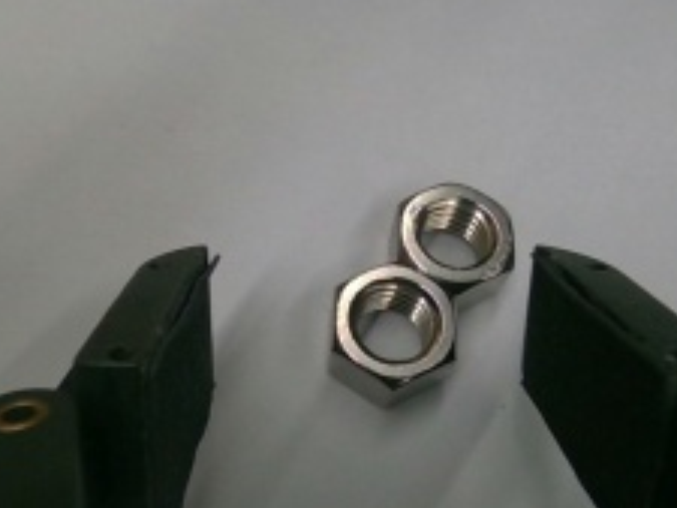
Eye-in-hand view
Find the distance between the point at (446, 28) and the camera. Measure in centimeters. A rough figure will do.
I'd say 16 centimeters.

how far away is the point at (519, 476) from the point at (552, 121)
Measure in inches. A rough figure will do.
Approximately 3 inches.

